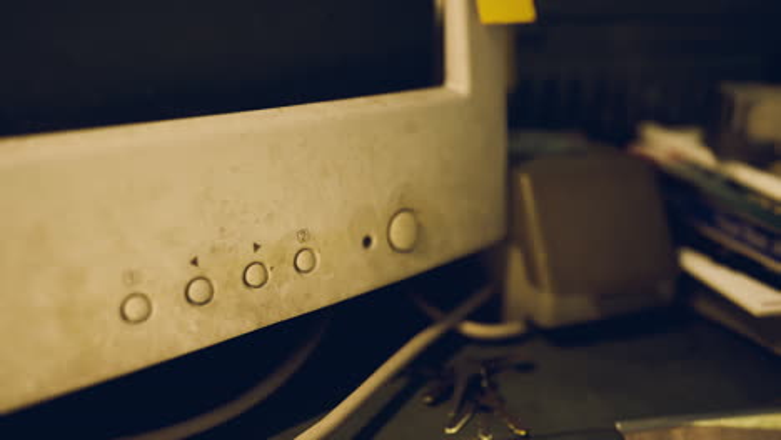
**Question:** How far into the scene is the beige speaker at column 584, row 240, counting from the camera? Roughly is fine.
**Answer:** Around 0.62 m.

